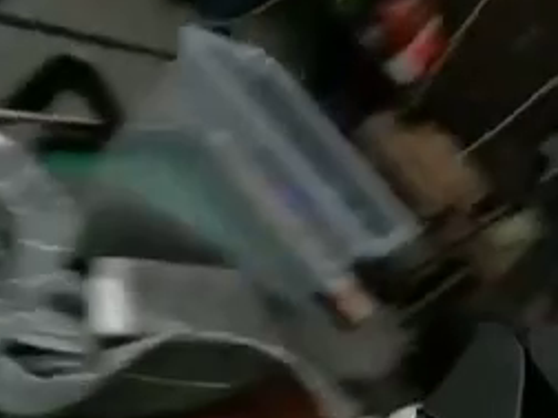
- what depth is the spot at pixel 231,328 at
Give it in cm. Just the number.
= 51.5
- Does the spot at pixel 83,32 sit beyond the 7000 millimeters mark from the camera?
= nope
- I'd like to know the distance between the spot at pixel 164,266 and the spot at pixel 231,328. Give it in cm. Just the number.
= 6.1
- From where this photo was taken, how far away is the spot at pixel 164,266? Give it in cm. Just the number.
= 51.2
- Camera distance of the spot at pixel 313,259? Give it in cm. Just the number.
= 60.0
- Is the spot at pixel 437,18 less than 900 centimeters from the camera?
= yep
